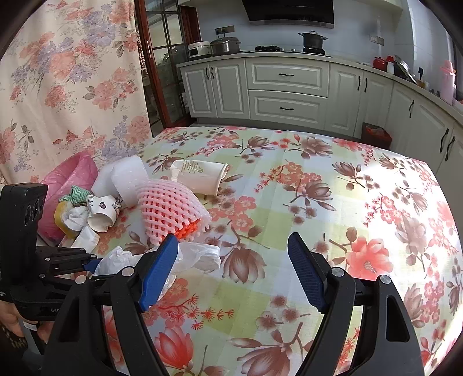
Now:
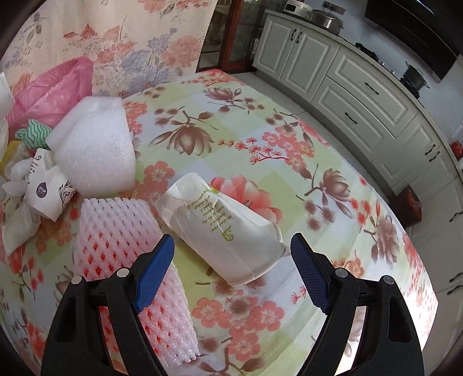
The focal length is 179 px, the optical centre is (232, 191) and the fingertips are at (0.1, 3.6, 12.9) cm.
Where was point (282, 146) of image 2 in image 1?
[219, 142]
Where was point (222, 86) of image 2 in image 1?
[175, 135]
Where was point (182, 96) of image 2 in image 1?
[156, 149]
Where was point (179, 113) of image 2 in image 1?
[159, 156]
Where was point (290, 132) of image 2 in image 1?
[221, 135]
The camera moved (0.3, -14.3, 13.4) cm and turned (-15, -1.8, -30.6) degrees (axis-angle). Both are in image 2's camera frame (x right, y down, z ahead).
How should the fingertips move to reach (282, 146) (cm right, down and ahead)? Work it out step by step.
In image 1: (219, 142)
Lens distortion: small
Corrected for the turn = (219, 142) rotated by (15, 1.8, 30.6) degrees = (266, 90)
Shift in y = 90 - 146 = -56 px
Pixels from centre = 90 - 191 = -101 px
Depth = (focal length × move down - pixels from centre × move ahead) / shift = (179 × (-14.3) - (-101) × 13.4) / (-56) = (-2559.7 - (-1353.4)) / (-56) = -1206.3 / (-56) = 21.5 cm
Right of the camera ≈ 6.4 cm
Down from the camera ≈ -5.7 cm
Offset = (right, down, depth) - fingertips = (6.4, -5.7, 21.5) - (0.1, 3.6, 12.9) = (6.3, -9.3, 8.6) cm
Would closing now pinch that exact spot? no
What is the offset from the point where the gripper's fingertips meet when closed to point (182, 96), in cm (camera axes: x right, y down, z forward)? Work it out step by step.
In image 1: (156, 149)
Lens distortion: large, but it has little effect on this depth
Corrected for the turn = (156, 149) rotated by (15, 1.8, 30.6) degrees = (202, 61)
Shift in y = 61 - 96 = -35 px
Pixels from centre = 61 - 191 = -130 px
Depth = (focal length × move down - pixels from centre × move ahead) / shift = (179 × (-14.3) - (-130) × 13.4) / (-35) = (-2559.7 - (-1742)) / (-35) = -817.7 / (-35) = 23.4 cm
Right of the camera ≈ -7.5 cm
Down from the camera ≈ -14.3 cm
Offset = (right, down, depth) - fingertips = (-7.5, -14.3, 23.4) - (0.1, 3.6, 12.9) = (-7.6, -17.9, 10.5) cm
Would closing now pinch that exact spot? no
